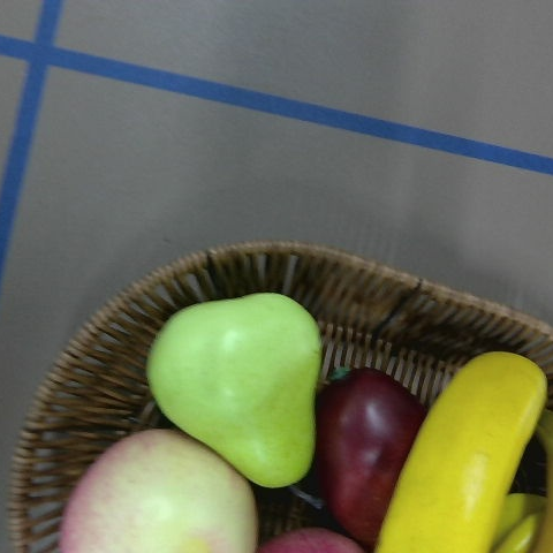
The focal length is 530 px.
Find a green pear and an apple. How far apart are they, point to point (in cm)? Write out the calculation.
Green pear: at (233, 363), depth ≈ 21.4 cm
Apple: at (158, 494), depth ≈ 20.7 cm
Offset in the image plane ≈ 5.8 cm
Depth offset = 21.4 - 20.7 = 0.7 cm
Distance = √(offset in the image plane² + depth offset²) = √(5.8² + 0.7²) = 5.8 cm
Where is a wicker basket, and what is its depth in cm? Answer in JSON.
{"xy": [399, 323], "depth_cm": 28.0}
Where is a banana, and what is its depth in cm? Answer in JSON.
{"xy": [457, 472], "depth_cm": 20.1}
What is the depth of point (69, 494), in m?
0.244
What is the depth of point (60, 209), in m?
0.273
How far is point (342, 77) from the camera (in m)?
0.296
